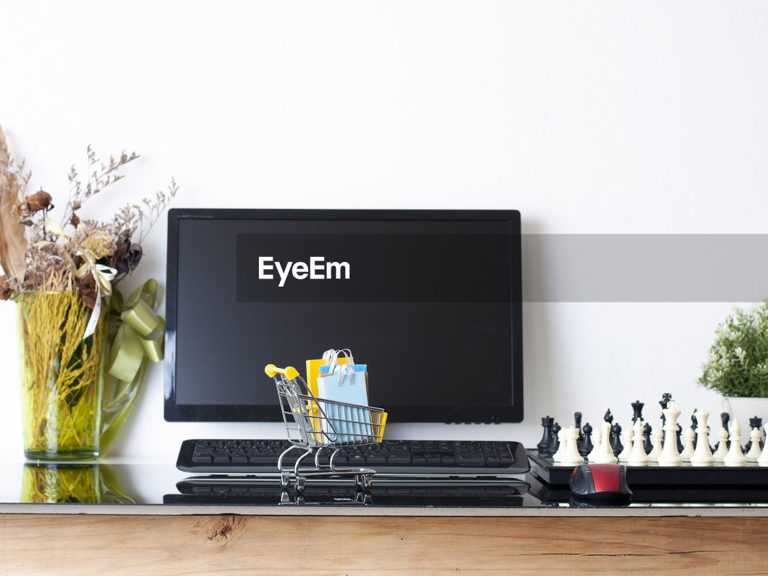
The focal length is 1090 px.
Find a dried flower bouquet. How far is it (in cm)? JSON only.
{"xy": [72, 302], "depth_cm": 144.5}
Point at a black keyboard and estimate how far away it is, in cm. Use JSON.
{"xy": [360, 455], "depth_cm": 131.7}
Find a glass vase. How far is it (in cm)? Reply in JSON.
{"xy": [61, 376], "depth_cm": 143.1}
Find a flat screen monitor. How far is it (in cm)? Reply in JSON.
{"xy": [351, 303], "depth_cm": 150.8}
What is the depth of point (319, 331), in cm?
149.9
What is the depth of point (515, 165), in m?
1.556
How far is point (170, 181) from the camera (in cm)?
154.9
